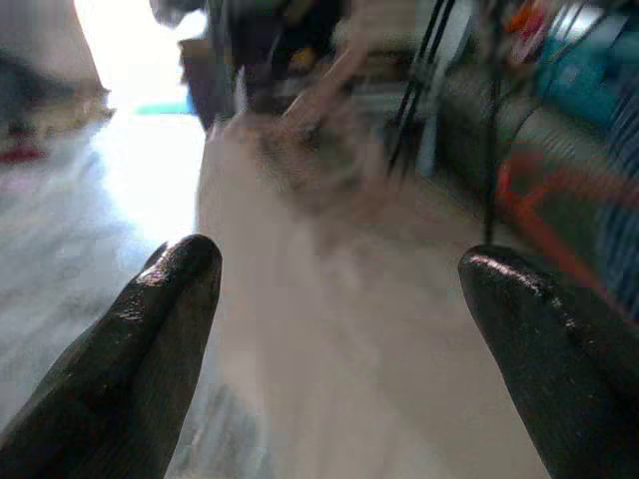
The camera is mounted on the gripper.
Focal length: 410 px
Looking through the camera, the surface at column 582, row 407 is about 2.4 inches away.
Looking through the camera, the surface at column 473, row 288 is about 3.8 inches away.
Looking through the camera, the surface at column 152, row 238 is about 46.7 inches away.
Looking through the camera, the surface at column 138, row 330 is about 2.5 inches away.
Looking through the camera, the surface at column 533, row 298 is about 2.9 inches away.
